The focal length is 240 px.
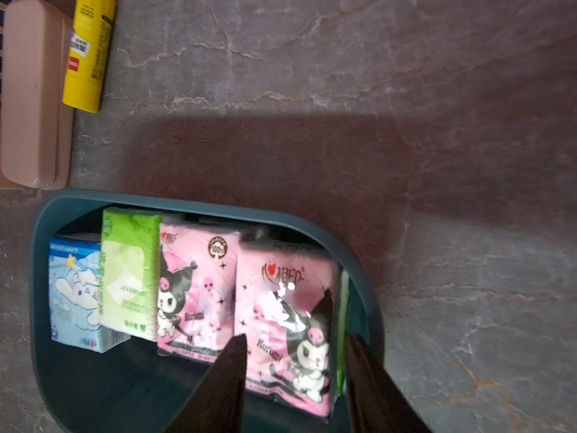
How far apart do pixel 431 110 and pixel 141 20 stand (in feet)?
0.820

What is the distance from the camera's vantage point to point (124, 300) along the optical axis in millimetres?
154

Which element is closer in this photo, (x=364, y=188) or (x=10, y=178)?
(x=364, y=188)

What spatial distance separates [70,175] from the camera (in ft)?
0.863

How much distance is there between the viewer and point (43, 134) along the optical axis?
0.766ft

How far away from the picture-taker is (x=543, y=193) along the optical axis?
124 mm

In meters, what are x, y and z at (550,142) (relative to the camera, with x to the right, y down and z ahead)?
(0.135, -0.035, 0.122)

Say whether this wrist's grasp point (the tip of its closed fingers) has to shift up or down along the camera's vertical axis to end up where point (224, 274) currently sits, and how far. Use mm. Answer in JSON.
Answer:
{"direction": "up", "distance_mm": 21}

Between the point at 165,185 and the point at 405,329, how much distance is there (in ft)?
0.702

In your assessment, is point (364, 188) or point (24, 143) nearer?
point (364, 188)

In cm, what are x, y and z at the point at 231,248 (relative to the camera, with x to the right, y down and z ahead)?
(-3.0, 1.5, 12.7)

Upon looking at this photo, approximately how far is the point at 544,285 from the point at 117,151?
333 mm

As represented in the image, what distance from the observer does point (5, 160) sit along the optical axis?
25.3 centimetres

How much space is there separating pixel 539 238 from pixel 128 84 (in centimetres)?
32.2

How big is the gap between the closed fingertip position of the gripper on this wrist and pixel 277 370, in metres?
0.031

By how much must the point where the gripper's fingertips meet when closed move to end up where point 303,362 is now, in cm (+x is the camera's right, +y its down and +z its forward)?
(0.5, 1.4, 1.7)

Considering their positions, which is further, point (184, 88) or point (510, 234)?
point (184, 88)

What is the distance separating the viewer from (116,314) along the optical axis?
157mm

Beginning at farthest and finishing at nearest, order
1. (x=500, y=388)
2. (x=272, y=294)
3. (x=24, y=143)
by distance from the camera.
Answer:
(x=24, y=143) > (x=500, y=388) > (x=272, y=294)

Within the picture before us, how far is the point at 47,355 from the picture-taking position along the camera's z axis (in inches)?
7.54

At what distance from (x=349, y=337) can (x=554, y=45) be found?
167mm

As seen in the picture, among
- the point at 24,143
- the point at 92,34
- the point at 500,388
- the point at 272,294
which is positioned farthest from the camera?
the point at 24,143

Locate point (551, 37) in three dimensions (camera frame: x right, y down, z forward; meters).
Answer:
(0.133, -0.084, 0.118)

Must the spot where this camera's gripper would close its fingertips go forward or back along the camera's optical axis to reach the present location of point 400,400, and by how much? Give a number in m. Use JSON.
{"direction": "back", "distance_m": 0.033}

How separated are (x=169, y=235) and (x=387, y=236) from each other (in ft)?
0.430

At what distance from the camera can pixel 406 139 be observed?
145 millimetres

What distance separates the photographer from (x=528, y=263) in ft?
0.422
